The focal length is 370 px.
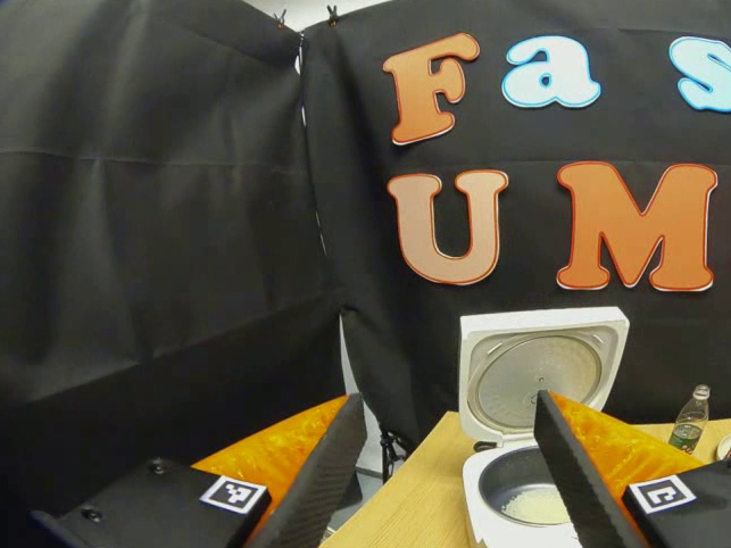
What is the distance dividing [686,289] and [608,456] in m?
0.755

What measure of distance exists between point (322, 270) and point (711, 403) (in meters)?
1.137

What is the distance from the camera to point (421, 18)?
2.621ft

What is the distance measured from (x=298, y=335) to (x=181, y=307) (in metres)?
0.355

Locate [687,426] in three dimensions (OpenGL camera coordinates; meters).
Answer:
(0.525, -0.327, -0.389)

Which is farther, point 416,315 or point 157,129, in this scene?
point 416,315

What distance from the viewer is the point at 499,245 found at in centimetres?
79.1

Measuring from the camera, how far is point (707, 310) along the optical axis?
1.704 ft

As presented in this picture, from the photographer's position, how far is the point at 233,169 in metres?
0.813

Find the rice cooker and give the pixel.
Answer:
(520, 531)

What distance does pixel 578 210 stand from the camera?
66.7cm

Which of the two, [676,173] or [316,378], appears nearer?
[676,173]

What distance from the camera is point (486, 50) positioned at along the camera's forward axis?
71.8cm

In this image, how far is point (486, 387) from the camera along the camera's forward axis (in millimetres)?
448

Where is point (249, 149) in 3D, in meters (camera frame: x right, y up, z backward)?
(-0.315, 0.352, -0.863)

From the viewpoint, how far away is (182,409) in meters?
0.621

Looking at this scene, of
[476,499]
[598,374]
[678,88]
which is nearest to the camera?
[476,499]

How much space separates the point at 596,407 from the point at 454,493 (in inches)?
12.69
